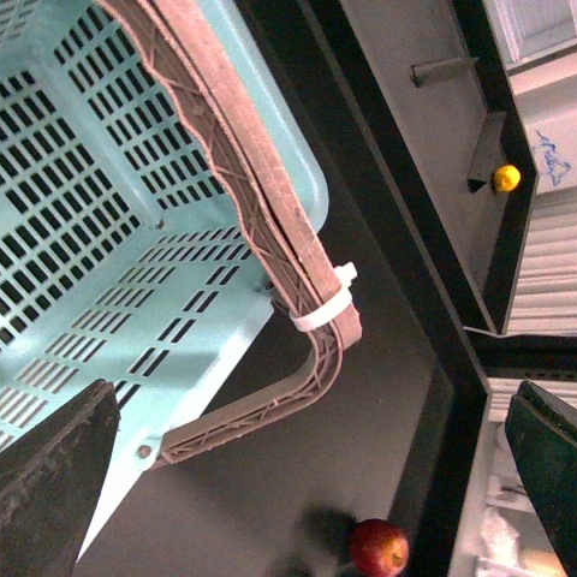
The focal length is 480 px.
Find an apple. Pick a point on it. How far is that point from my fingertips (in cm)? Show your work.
Where the fingertips would meet: at (307, 394), depth ≈ 10.2 cm
Apple: at (379, 546), depth ≈ 67.1 cm
Ahead = object depth - fingertip depth = 67.1 - 10.2 = 56.9 cm
Right of the fingertips ≈ 15.1 cm
Down from the fingertips ≈ 33.4 cm
Total distance = sqrt(ahead^2 + right^2 + down^2) = sqrt(56.9^2 + 15.1^2 + 33.4^2) = 67.7 cm
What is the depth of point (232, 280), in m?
0.355
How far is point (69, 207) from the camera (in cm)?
43.5
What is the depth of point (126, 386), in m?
0.308
